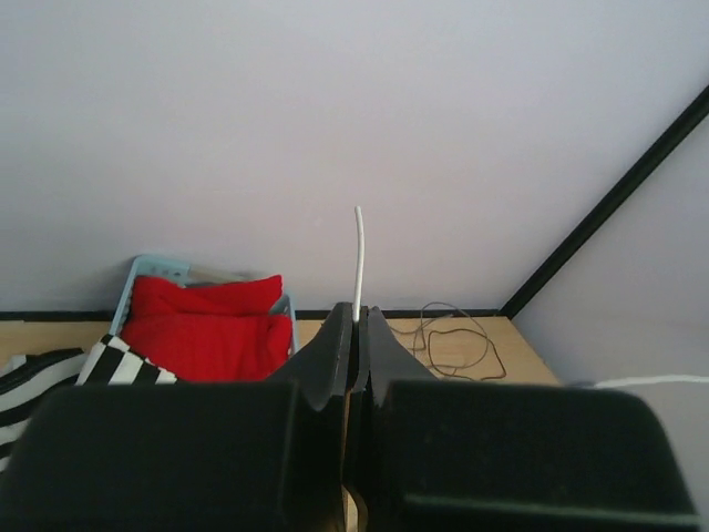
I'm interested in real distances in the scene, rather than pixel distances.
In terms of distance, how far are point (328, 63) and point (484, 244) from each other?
521 millimetres

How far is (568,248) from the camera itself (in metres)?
0.994

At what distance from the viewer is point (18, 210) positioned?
17.28 inches

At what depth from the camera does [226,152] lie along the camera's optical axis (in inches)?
19.34

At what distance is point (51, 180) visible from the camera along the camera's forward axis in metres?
0.432

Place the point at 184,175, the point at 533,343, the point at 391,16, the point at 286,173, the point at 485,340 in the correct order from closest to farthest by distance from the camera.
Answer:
the point at 391,16 → the point at 184,175 → the point at 286,173 → the point at 485,340 → the point at 533,343

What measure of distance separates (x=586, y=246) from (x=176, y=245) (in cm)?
86.9

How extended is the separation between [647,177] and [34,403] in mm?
1083

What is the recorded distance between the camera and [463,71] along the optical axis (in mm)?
549

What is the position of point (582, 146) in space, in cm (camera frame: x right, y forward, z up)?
(41.7, 77.3, 21.4)

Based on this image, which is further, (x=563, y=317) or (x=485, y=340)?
(x=563, y=317)

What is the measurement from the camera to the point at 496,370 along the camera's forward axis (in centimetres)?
86.0

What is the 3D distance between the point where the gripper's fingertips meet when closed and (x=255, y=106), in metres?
0.383

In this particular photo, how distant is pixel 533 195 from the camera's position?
81.6cm

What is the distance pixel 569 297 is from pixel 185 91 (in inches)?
36.19

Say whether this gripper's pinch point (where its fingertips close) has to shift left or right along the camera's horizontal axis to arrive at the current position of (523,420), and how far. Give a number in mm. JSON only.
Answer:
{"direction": "right", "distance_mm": 19}

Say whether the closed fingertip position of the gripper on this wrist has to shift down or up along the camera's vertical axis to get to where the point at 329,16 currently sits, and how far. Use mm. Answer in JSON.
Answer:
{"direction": "up", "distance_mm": 269}

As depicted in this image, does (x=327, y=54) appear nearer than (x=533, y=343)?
Yes

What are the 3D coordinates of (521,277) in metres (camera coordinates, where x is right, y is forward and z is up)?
(0.408, 1.036, -0.030)

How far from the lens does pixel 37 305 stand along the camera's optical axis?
0.526 m

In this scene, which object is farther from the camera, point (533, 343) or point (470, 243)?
point (533, 343)

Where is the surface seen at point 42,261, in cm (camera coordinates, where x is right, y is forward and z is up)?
(-35.3, 48.8, 0.5)

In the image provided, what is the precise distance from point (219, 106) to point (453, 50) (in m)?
0.287

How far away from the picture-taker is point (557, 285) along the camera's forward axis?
40.28 inches

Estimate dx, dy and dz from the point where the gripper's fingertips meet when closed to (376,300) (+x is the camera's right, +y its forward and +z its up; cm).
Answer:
(5.3, 68.6, -5.1)

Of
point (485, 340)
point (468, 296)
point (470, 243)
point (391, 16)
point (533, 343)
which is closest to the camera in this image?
point (391, 16)

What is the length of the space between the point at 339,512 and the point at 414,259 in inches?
28.62
